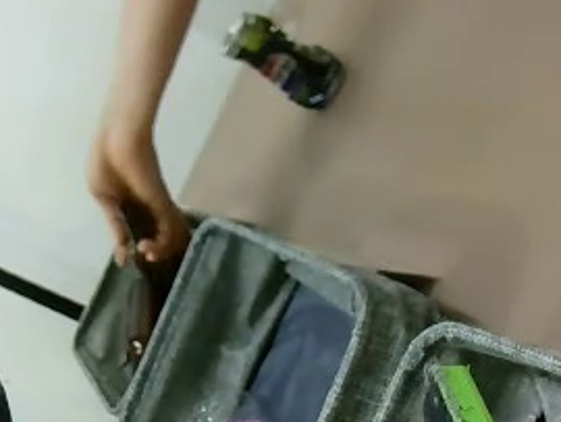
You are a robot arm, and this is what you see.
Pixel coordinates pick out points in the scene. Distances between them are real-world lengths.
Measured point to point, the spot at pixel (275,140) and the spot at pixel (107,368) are 34.8 cm apart.
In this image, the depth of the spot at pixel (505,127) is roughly 54.3 cm.
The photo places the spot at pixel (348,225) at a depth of 67.9 cm.
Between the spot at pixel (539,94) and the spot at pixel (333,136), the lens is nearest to the spot at pixel (539,94).
